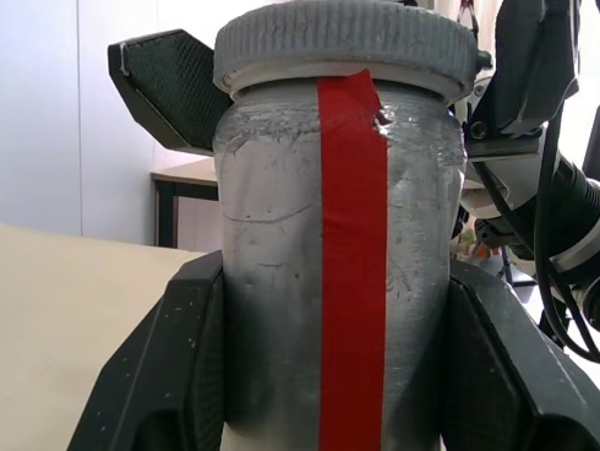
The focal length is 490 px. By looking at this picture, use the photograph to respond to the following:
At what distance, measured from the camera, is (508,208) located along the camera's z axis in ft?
0.875

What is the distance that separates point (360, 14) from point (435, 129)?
0.067 feet

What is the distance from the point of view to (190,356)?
0.063 metres

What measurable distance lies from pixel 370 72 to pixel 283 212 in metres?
0.024

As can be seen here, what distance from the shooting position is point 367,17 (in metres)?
0.070

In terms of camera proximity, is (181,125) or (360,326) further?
(181,125)

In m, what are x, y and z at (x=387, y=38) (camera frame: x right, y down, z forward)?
(0.013, -0.027, 0.070)

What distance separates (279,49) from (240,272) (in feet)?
0.114

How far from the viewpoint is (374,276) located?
7.0cm

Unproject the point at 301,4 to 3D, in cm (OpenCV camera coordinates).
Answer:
(0.0, -3.2, 7.1)

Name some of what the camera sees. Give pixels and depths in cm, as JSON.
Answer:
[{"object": "jar", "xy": [333, 309], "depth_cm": 7.0}]

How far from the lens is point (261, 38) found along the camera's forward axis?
7.4 centimetres

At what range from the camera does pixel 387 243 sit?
7.0 centimetres

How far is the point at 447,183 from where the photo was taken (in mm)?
77

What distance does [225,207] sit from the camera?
82mm

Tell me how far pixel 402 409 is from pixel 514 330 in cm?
2.1
